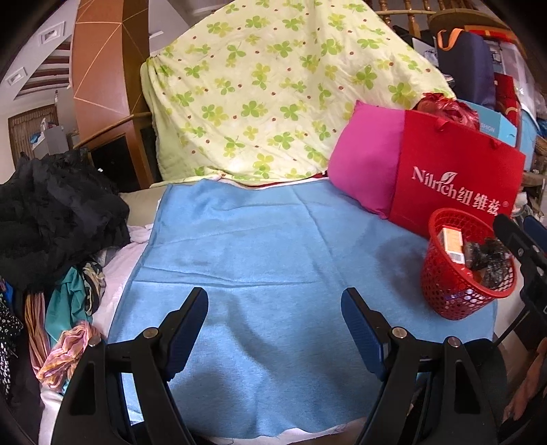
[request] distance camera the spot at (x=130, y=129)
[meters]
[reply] 0.729 m
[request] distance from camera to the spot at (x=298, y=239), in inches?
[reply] 21.0 in
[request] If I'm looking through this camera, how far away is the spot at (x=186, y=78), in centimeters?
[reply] 78.4 cm
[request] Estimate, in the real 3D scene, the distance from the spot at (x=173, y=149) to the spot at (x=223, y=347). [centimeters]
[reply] 102.8 cm
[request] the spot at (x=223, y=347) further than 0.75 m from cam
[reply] no
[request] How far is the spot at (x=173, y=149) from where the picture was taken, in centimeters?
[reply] 97.0 cm
